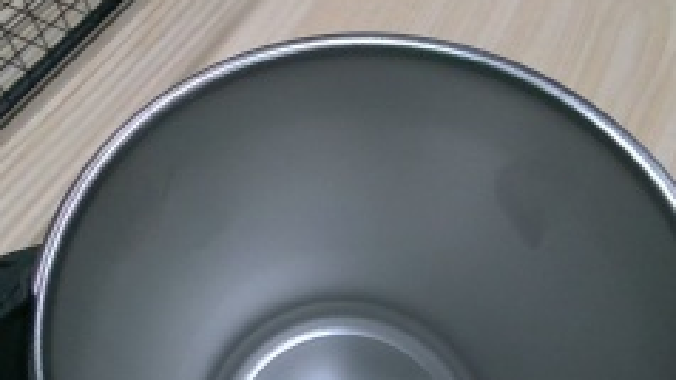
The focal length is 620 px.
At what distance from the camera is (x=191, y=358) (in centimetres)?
10.2

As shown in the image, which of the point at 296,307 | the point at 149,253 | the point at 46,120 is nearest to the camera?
the point at 149,253

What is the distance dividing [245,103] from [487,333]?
5.7 cm

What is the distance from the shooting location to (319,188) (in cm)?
10.5

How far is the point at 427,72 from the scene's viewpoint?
0.097 metres

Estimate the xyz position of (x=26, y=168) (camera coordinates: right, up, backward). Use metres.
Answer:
(-0.117, 0.008, -0.228)

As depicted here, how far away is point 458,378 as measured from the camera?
112 millimetres

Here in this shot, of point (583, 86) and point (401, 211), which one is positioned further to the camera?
point (583, 86)

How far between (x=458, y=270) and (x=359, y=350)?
0.026 metres

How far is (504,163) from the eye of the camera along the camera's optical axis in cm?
9.9

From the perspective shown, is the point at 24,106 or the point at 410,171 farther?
the point at 24,106

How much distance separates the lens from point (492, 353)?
10.7cm

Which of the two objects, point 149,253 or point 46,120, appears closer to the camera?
point 149,253

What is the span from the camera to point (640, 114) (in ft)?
0.796

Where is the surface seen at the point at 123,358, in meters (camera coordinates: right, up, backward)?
(-0.032, -0.025, -0.089)

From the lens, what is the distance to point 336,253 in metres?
0.113

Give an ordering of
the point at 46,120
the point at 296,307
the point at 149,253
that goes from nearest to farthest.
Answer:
the point at 149,253 < the point at 296,307 < the point at 46,120

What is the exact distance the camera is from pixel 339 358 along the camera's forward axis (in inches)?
4.58

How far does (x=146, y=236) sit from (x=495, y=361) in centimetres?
6.2

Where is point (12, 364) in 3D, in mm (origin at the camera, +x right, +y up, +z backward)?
(-40, -21, -72)
